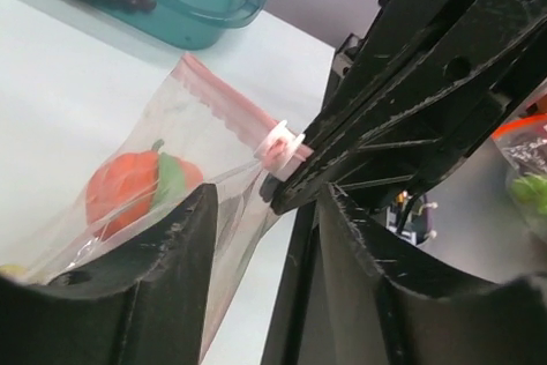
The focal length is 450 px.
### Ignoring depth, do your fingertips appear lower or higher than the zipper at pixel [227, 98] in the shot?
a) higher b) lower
b) lower

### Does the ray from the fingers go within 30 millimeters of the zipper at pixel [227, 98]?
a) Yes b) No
a) Yes

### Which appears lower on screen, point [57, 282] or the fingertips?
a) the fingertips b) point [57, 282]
b) point [57, 282]

